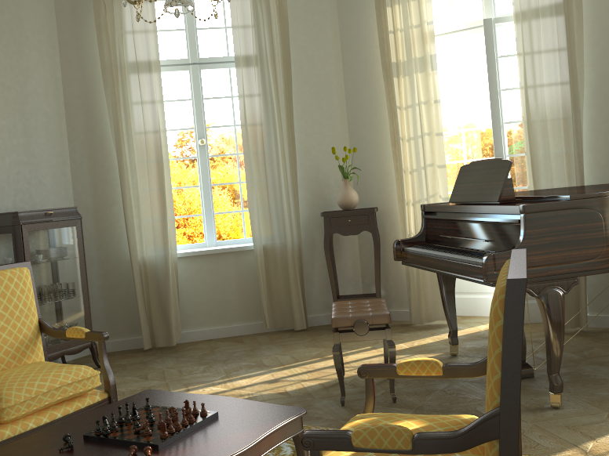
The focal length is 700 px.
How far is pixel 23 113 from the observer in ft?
19.6

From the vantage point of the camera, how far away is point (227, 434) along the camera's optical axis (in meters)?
2.52

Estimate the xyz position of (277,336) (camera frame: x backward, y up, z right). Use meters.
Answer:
(-6.55, -1.02, -0.26)

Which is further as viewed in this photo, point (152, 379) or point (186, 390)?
point (152, 379)

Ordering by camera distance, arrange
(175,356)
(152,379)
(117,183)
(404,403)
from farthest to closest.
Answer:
(117,183)
(175,356)
(152,379)
(404,403)

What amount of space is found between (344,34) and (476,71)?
1.33m

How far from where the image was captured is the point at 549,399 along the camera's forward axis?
4.12 meters

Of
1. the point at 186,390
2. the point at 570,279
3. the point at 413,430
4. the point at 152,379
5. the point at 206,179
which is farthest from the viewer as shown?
the point at 206,179

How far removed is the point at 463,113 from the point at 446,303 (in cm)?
215

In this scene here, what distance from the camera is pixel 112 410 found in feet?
9.59

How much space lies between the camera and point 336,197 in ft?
22.7

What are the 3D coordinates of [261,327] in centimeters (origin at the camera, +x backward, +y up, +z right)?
(-678, -97, -42)

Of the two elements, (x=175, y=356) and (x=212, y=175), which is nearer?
(x=175, y=356)

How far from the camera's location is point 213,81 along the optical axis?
6.93 meters

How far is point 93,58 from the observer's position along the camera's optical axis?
20.9ft

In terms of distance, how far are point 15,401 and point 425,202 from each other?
417 centimetres

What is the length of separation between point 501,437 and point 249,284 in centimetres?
512

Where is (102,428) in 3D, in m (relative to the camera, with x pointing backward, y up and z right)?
(-2.62, -0.76, -0.76)

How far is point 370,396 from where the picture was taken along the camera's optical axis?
250cm

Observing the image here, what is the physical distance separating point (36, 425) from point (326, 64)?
4682 millimetres

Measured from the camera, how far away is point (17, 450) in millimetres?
2526

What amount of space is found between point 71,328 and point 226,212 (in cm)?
339

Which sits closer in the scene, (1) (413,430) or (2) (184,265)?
(1) (413,430)
